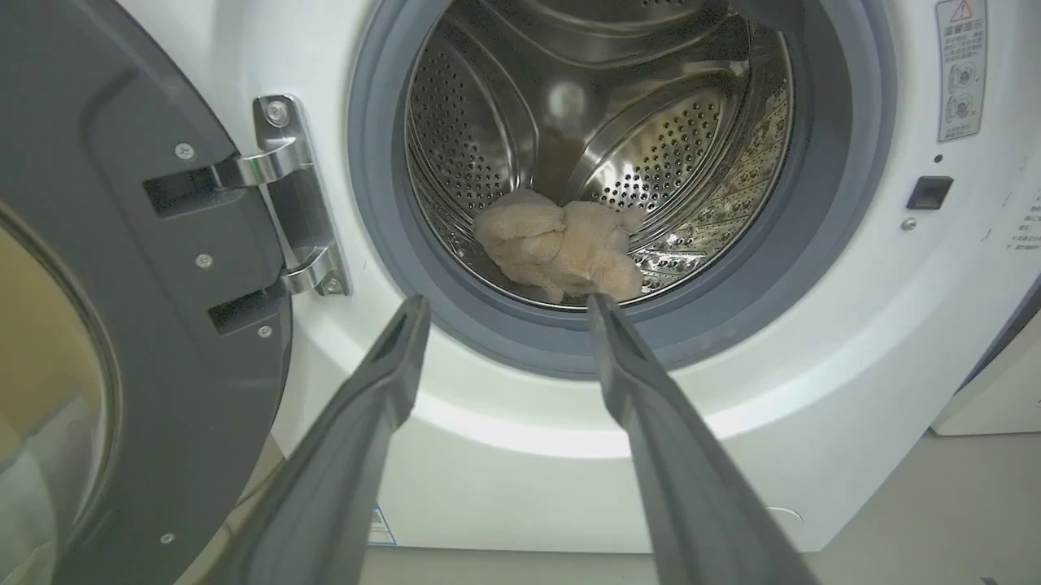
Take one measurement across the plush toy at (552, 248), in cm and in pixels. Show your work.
Actual size ≈ 20.4 cm
Endpoints: (475, 234), (634, 263)
Size in the image = √((634 - 475)² + (263 - 234)²) = 162 px
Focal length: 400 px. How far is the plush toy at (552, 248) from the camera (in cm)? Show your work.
Distance from the camera = focal length × actual size / size in the image = 400 × 20.4 / 162 = 50.4 cm
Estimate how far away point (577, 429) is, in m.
0.381
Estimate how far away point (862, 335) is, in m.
0.306
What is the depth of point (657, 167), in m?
0.595
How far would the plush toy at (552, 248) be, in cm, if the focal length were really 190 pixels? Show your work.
Distance from the camera = focal length × actual size / size in the image = 190 × 20.4 / 162 = 23.9 cm
